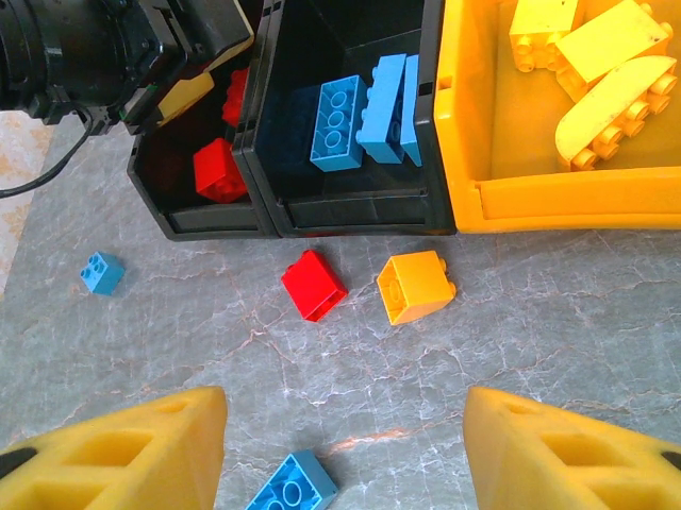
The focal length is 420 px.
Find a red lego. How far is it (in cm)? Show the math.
Pixel: (315, 289)
Opposite edges: (296, 264), (329, 309)
Apparent span = sqrt((329 - 296)^2 + (309 - 264)^2) = 56 px
Actual span: about 3.9 cm
Distance = focal length * actual span / apparent span = 420 * 3.9 / 56 = 29.2 cm
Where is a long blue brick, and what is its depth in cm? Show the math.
Pixel: (379, 133)
Opposite edges: (380, 163), (382, 57)
Apparent span = sqrt((382 - 380)^2 + (163 - 57)^2) = 106 px
Actual span: about 6.9 cm
Distance = focal length * actual span / apparent span = 420 * 6.9 / 106 = 27.3 cm
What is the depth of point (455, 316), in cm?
24.2
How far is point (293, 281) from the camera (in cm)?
28.9
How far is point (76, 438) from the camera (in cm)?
6.7
